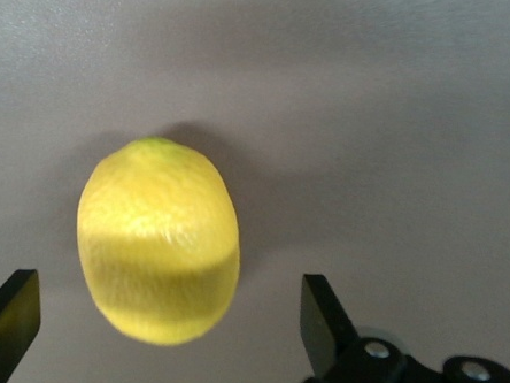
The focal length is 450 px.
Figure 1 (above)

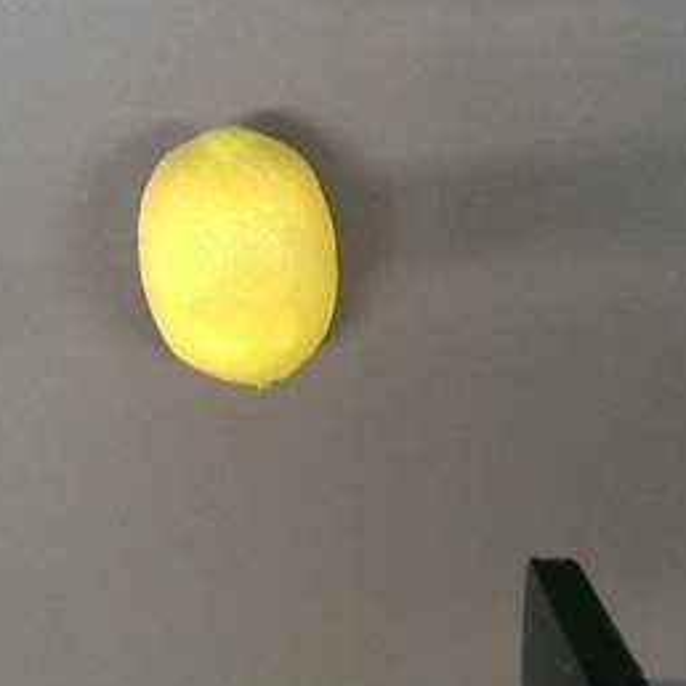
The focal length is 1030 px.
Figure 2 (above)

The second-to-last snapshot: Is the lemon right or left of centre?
Left
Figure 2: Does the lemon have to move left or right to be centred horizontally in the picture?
Right
